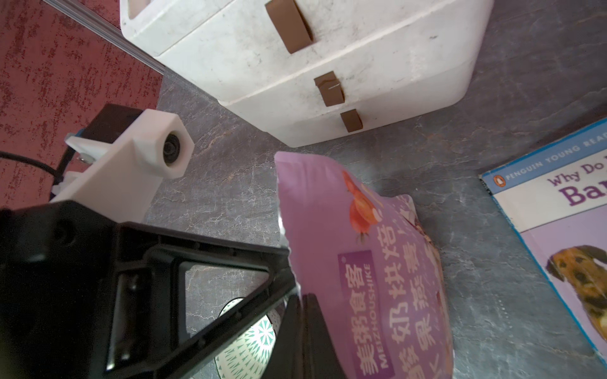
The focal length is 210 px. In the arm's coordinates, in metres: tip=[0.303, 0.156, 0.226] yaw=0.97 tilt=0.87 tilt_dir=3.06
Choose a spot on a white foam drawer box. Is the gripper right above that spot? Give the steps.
White foam drawer box: pixel (296, 49)
Spot straight below the gripper: (386, 267)
Gap right in the image ≈ -0.020 m
Gap up in the image ≈ 0.165 m
Image right, in the arm's axes = (cos(yaw), sin(yaw)) = (cos(0.97), sin(0.97)) = (0.565, 0.825)
Image up, in the arm's axes = (-sin(yaw), cos(yaw)) = (-0.825, 0.565)
Move = gap right * image right + gap up * image up = -0.020 * (0.565, 0.825) + 0.165 * (-0.825, 0.565) = (-0.147, 0.077) m
New position = tip + move = (0.303, 0.156) + (-0.147, 0.077) = (0.156, 0.233) m
Length of the move = sqrt((-0.147)^2 + 0.077^2) = 0.166 m
Lined up (within 0.02 m)? 0.166 >= 0.02, so no
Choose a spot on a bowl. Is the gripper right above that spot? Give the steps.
Bowl: pixel (250, 345)
Spot straight below the gripper: (386, 267)
Gap right in the image ≈ -0.209 m
Gap up in the image ≈ -0.116 m
Image right, in the arm's axes = (cos(yaw), sin(yaw)) = (cos(0.97), sin(0.97)) = (0.565, 0.825)
Image up, in the arm's axes = (-sin(yaw), cos(yaw)) = (-0.825, 0.565)
Move = gap right * image right + gap up * image up = -0.209 * (0.565, 0.825) + (-0.116) * (-0.825, 0.565) = (-0.022, -0.238) m
New position = tip + move = (0.303, 0.156) + (-0.022, -0.238) = (0.281, -0.082) m
Length of the move = sqrt((-0.022)^2 + (-0.238)^2) = 0.239 m
Lined up (within 0.02 m)? 0.239 >= 0.02, so no
